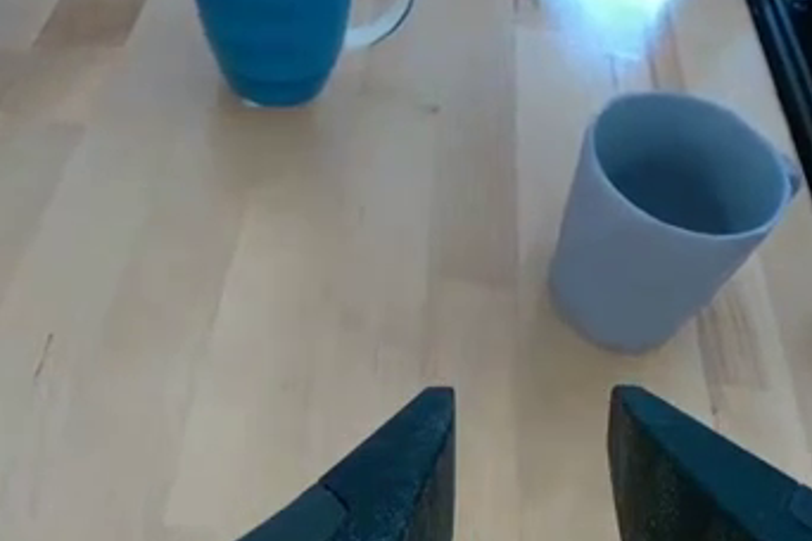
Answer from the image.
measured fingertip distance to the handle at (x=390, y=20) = 16.9 inches.
